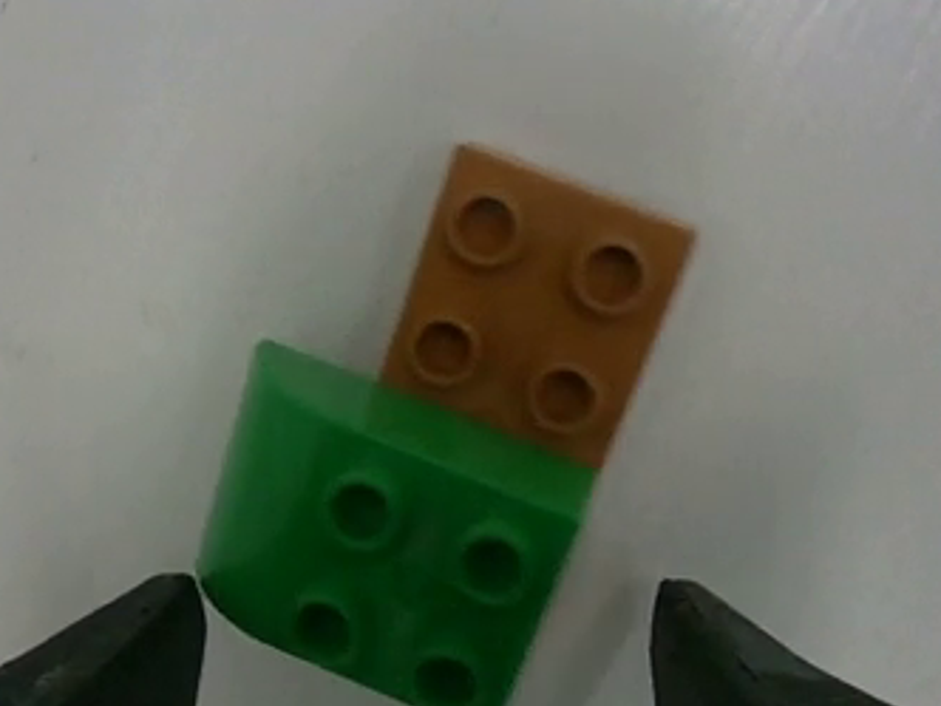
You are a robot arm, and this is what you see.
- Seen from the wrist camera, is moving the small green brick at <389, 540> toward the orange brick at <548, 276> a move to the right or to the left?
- right
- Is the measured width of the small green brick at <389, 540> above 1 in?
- yes
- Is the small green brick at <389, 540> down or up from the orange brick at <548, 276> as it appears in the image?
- down
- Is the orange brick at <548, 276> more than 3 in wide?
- no
